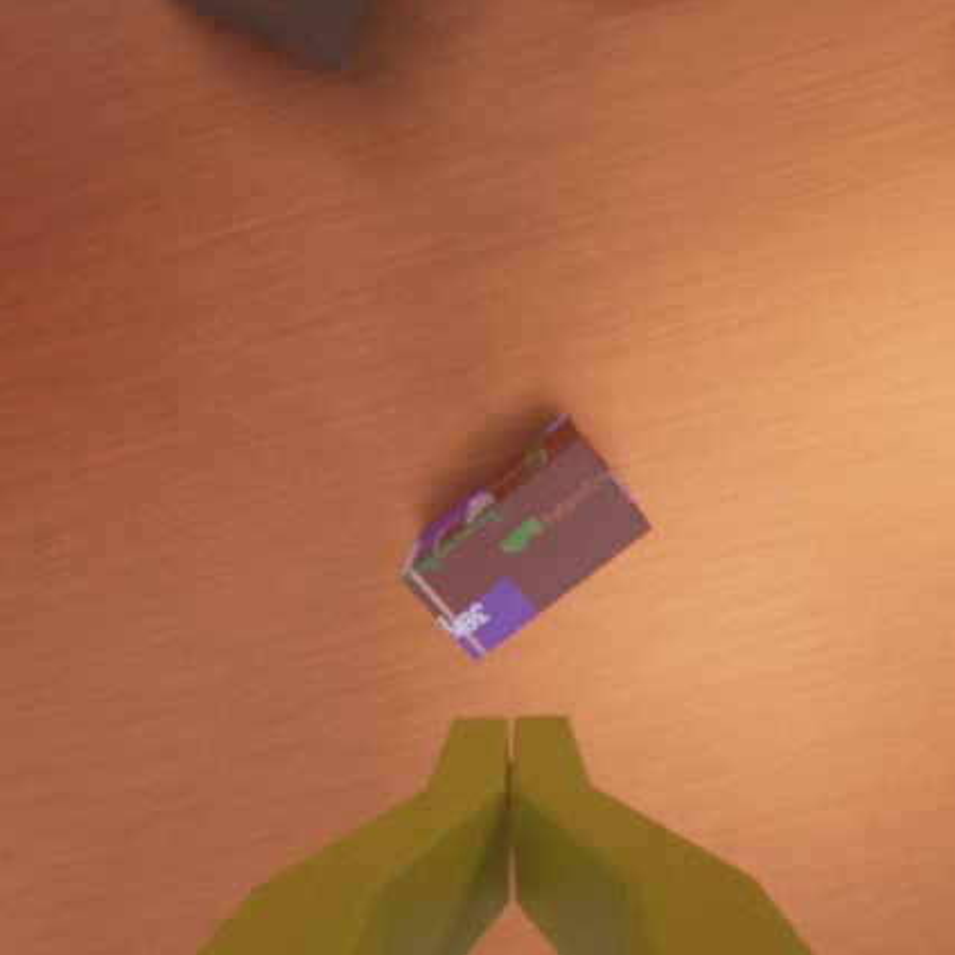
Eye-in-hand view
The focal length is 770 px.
The gripper needs to line up with the point at 193,156; what side-to-side move does that take? (Unit: cm) Number only. Use signs: + is left.
+10.6

Distance the end effector must still advance to draw even with the box located at 522,538? (Unit: cm) Number only.
11.7

What is the depth gap between the gripper fingertips and the point at 193,156, along the approach direction only? (Unit: cm) Number only.
16.5

which direction should the robot hand go, and how much, to face the box located at 522,538 straight on
(Unit: cm) Number only. Use signs: + is left and up.
+0.0, +0.3

How much up-down offset separates the point at 193,156 from the TCP's approach line in the tool frame? (Unit: cm) Number only. Positive means up.
+11.7

